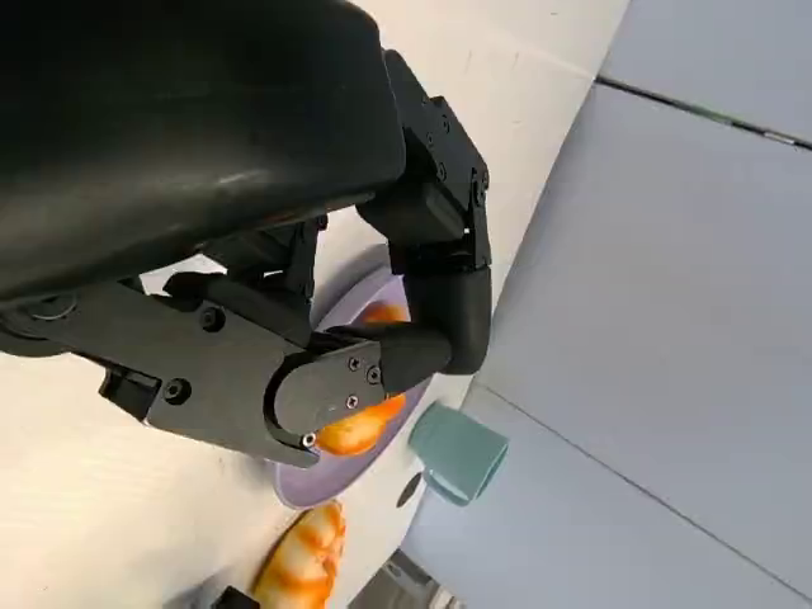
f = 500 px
How far into the scene is the mug, counting from the camera? Answer in cm. Roughly is fine. Just the number. 51
How far into the scene is the plate, counting from the camera? Answer in cm. Roughly is fine. Just the number. 37
How far into the scene is the table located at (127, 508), counting from the camera? Answer in cm. Roughly is fine. Just the number. 24
